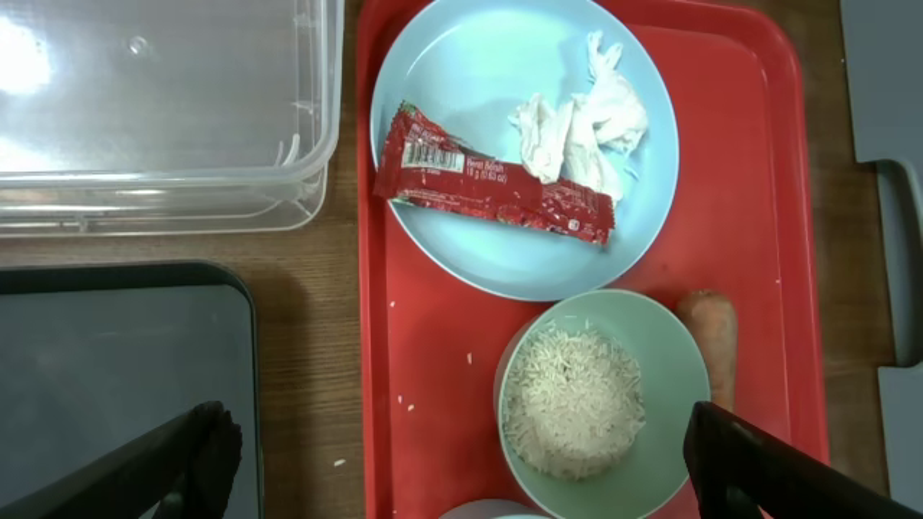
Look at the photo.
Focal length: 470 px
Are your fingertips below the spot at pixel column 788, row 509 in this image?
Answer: no
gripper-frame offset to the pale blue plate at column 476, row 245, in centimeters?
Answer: 0.9 centimeters right; 3.7 centimeters down; 17.2 centimeters forward
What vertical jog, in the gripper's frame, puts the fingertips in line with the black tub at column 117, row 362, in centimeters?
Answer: 7.3 centimeters down
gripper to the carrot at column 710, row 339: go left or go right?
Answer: right
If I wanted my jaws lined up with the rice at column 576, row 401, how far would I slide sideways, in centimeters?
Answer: 6.5 centimeters right
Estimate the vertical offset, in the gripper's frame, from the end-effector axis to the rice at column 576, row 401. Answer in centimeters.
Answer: 11.4 centimeters down
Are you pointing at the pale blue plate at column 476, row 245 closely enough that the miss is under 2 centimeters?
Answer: no
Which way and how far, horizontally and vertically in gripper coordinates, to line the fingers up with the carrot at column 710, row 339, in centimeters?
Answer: 14.5 centimeters right; 8.8 centimeters down
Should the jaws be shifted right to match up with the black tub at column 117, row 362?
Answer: no
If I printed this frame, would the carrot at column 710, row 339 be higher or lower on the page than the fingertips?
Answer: higher
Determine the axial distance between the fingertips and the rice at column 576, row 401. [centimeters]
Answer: approximately 13.0 centimeters
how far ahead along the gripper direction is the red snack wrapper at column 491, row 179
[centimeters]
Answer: approximately 16.9 centimeters
